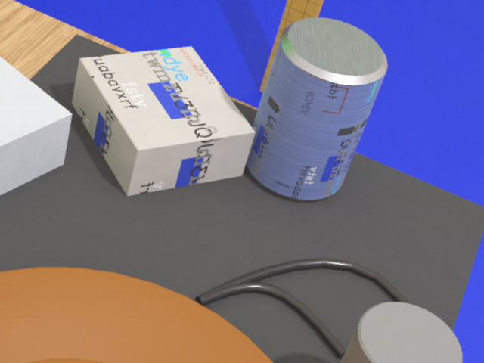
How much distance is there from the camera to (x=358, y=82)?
708mm

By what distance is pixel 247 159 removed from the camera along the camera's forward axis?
78.1 centimetres

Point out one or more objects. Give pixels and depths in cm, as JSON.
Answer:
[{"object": "can", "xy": [314, 107], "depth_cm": 71.8}]

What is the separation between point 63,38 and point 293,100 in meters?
0.224

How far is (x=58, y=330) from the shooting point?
2.049 ft

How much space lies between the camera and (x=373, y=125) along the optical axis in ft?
7.258

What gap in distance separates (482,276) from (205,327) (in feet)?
4.528

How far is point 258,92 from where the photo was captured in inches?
86.74

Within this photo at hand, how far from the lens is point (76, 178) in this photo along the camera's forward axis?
0.738 meters

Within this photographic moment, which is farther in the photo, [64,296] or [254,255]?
[254,255]

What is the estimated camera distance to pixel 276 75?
0.730 metres

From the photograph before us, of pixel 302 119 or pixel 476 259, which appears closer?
pixel 302 119

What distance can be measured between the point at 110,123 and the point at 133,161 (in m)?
0.038

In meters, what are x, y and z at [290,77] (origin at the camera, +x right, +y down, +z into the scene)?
(0.032, -0.068, 0.716)

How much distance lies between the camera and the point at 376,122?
2.223m

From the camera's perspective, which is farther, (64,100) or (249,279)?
(64,100)

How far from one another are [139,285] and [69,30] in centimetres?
29.0

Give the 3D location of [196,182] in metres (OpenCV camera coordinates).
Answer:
(-0.032, 0.001, 0.760)
